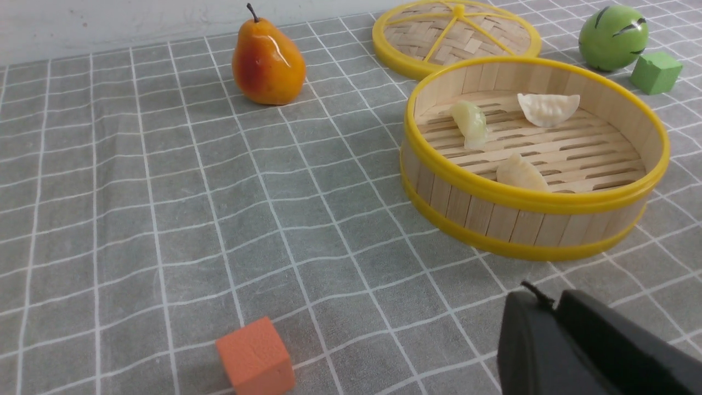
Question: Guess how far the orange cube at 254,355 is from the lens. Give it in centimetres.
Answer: 29.4 cm

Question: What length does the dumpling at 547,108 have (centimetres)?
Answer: 5.0 cm

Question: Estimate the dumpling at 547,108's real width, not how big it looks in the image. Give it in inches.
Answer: 1.2 in

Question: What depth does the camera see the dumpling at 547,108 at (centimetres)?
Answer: 47.4 cm

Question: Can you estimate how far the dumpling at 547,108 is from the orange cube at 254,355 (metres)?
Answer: 0.352 m

